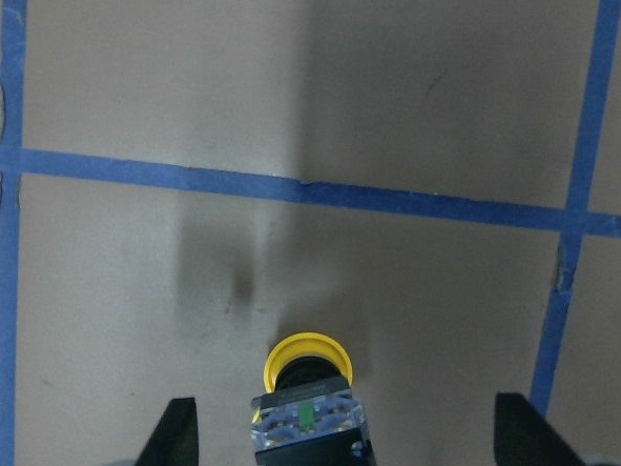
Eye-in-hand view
What is the true 3D distance from the point at (x=276, y=220) to the button at (x=307, y=398)?
A) 0.075 metres
B) 0.147 metres
Answer: A)
The button at (x=307, y=398) is how far from the camera?
A) 0.168 metres
B) 0.502 metres
C) 0.291 metres
Answer: A)
does the point at (x=276, y=220) exceed 0.3 metres in distance from the camera
A) Yes
B) No
Answer: B)
